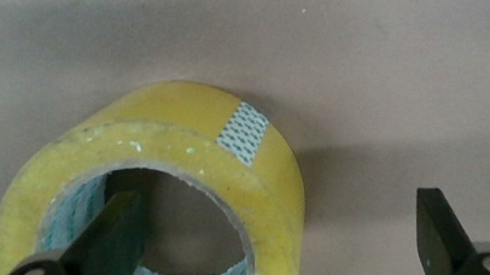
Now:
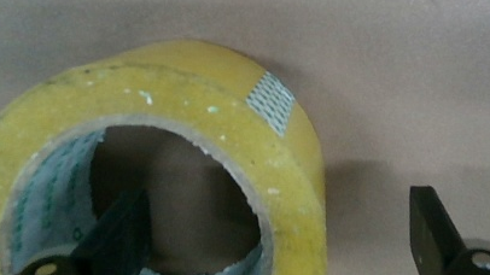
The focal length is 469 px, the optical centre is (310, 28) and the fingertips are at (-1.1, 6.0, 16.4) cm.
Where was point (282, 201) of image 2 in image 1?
[255, 217]
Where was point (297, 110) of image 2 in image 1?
[270, 132]
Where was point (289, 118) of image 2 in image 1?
[259, 145]
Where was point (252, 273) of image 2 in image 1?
[245, 273]
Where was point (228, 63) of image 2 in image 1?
[205, 103]
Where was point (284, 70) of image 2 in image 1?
[257, 97]
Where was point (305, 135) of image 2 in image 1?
[276, 156]
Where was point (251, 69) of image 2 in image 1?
[226, 104]
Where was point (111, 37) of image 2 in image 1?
[107, 86]
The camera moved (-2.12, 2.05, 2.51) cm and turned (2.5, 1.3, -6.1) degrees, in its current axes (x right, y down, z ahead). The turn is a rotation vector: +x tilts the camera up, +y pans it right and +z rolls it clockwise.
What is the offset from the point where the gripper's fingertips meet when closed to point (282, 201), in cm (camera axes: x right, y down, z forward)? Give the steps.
Match in image 1: (255, 217)
Lens distortion: small
Without the rotation = (255, 217) rotated by (-2.5, -1.3, 6.1) degrees = (222, 234)
Shift in x = 222 - 282 = -60 px
Pixels from centre = 222 - 310 = -88 px
Depth = (focal length * move right - pixels from centre * move ahead) / shift = (469 * (-2.12) - (-88) * 2.51) / (-60) = (-994.28 - (-220.88)) / (-60) = -773.4 / (-60) = 12.9 cm
Right of the camera = (x - centre x) * depth / focal length = (282 - 310) * 12.9 / 469 = -0.8 cm
Down from the camera = (y - centre y) * depth / focal length = (201 - 28) * 12.9 / 469 = 4.8 cm
From the fingertips = (right, down, depth) - fingertips = (-0.8, 4.8, 12.9) - (-1.1, 6.0, 16.4) = (0.3, -1.2, -3.5) cm
Is that point where the fingertips would close? maybe
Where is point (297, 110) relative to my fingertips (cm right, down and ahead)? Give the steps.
Match in image 1: (270, 132)
Lens distortion: small
Without the rotation = (270, 132) rotated by (-2.5, -1.3, 6.1) degrees = (247, 148)
Shift in x = 247 - 297 = -50 px
Pixels from centre = 247 - 310 = -63 px
Depth = (focal length * move right - pixels from centre * move ahead) / shift = (469 * (-2.12) - (-63) * 2.51) / (-50) = (-994.28 - (-158.13)) / (-50) = -836.15 / (-50) = 16.7 cm
Right of the camera = (x - centre x) * depth / focal length = (297 - 310) * 16.7 / 469 = -0.5 cm
Down from the camera = (y - centre y) * depth / focal length = (110 - 28) * 16.7 / 469 = 2.9 cm
From the fingertips = (right, down, depth) - fingertips = (-0.5, 2.9, 16.7) - (-1.1, 6.0, 16.4) = (0.6, -3.1, 0.3) cm
Is that point where the fingertips would close? no
